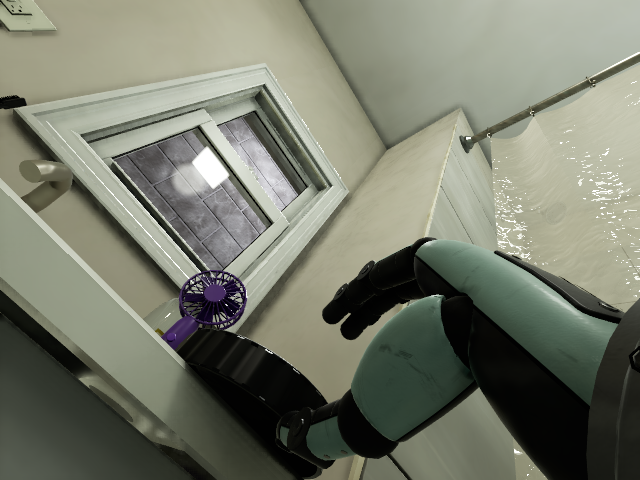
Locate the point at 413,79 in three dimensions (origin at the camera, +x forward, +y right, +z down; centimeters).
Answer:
(144.8, 45.6, -78.3)

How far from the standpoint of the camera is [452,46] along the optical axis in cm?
131.9

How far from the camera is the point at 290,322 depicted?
0.600 meters

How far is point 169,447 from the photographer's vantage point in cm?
32.0

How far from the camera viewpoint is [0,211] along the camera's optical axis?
0.117 m

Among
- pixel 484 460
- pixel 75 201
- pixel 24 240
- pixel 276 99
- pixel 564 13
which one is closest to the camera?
pixel 24 240

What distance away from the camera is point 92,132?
58.6 centimetres

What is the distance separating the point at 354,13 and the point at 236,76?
0.847 meters

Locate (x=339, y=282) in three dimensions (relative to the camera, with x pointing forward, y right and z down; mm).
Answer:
(618, 41, 89)

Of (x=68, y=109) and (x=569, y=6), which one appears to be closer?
(x=68, y=109)

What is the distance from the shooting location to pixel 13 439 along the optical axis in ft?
0.359

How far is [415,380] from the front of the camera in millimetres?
71

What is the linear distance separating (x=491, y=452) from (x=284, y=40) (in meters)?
1.461

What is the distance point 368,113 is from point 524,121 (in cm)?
73.6

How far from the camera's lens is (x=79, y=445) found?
4.78 inches

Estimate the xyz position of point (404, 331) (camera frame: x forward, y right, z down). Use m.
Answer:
(0.075, 0.021, 0.023)

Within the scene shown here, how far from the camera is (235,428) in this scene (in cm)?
15.5

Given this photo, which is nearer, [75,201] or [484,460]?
[484,460]

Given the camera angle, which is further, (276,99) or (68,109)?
(276,99)

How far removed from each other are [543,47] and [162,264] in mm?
1595

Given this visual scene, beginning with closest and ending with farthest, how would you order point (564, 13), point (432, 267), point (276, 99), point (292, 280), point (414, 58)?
point (432, 267)
point (292, 280)
point (276, 99)
point (564, 13)
point (414, 58)

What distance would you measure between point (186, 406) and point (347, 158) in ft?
4.161

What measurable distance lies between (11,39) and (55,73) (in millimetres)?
73
